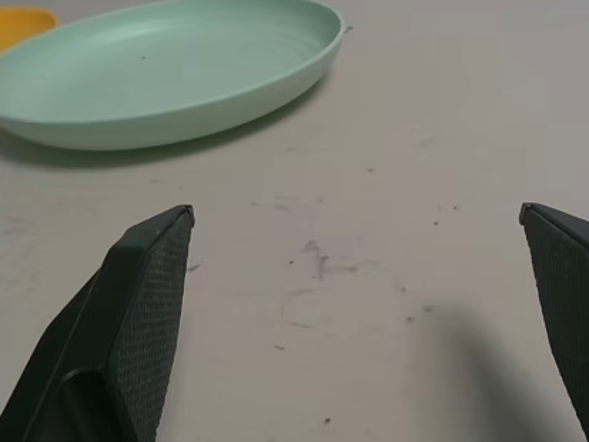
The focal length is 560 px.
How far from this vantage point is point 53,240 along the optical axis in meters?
0.200

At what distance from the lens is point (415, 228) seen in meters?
0.186

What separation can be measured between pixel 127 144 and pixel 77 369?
173 mm

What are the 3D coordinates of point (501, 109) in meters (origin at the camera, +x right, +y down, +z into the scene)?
(0.092, -0.050, 0.244)

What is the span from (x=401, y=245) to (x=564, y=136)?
0.098 metres

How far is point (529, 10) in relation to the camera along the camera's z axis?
1.125ft

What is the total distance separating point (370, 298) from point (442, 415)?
0.041m

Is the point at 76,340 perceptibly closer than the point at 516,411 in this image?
Yes

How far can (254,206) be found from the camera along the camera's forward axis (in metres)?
0.204

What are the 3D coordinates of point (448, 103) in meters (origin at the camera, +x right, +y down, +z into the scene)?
(0.071, -0.055, 0.255)

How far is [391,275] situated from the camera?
16.9 cm

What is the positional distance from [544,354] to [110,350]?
0.359 ft

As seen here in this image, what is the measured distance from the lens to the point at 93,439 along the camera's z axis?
8.5 centimetres

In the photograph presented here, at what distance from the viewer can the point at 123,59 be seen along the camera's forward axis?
0.343 metres

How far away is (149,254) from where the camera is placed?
10.2 centimetres

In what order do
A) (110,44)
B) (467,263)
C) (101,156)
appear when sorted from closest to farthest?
(467,263)
(101,156)
(110,44)

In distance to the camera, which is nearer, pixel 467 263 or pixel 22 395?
pixel 22 395
